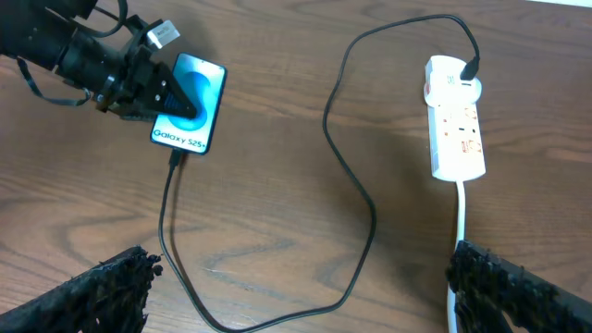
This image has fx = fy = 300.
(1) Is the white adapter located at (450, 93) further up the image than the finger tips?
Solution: yes
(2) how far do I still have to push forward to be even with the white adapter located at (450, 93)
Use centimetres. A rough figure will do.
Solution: 34
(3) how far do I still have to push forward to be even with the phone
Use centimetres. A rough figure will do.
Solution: 32
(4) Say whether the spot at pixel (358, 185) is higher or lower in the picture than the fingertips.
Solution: higher
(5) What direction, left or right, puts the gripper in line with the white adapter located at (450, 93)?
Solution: right
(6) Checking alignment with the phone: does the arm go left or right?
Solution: left
